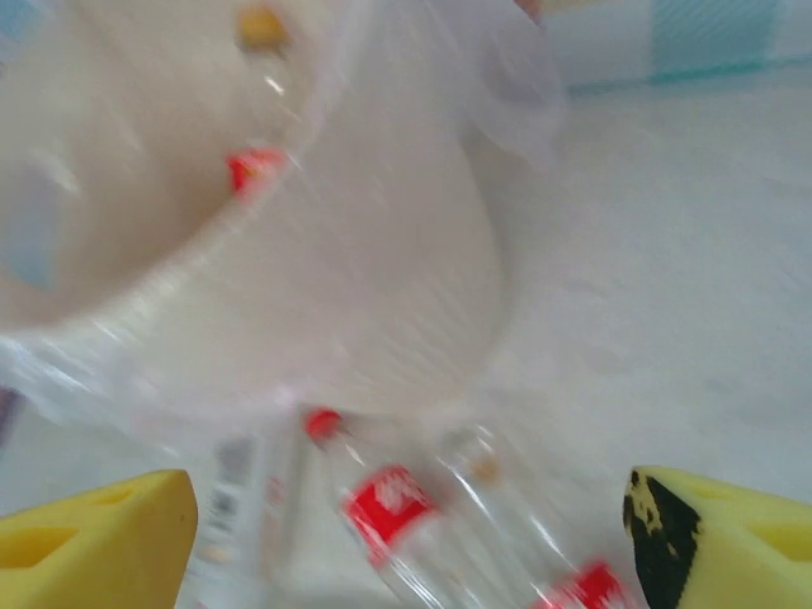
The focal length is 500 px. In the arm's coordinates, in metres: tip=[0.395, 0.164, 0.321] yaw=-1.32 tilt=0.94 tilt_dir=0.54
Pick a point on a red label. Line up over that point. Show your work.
Red label: at (390, 500)
Spot straight below the gripper: (567, 522)
Error right in the picture ≈ -0.114 m
Error up in the picture ≈ 0.016 m
Picture right, in the arm's axes = (cos(yaw), sin(yaw)) = (cos(-1.32), sin(-1.32)) = (0.248, -0.969)
Picture up, in the arm's axes = (-sin(yaw), cos(yaw)) = (0.969, 0.248)
Move = error right × picture right + error up × picture up = -0.114 × (0.248, -0.969) + 0.016 × (0.969, 0.248) = (-0.013, 0.114) m
New position = tip + move = (0.395, 0.164) + (-0.013, 0.114) = (0.382, 0.278) m
Length of the move = √((-0.013)² + 0.114²) = 0.115 m
Lined up to begin with (within 0.02 m)? 0.115 ≥ 0.02, so no
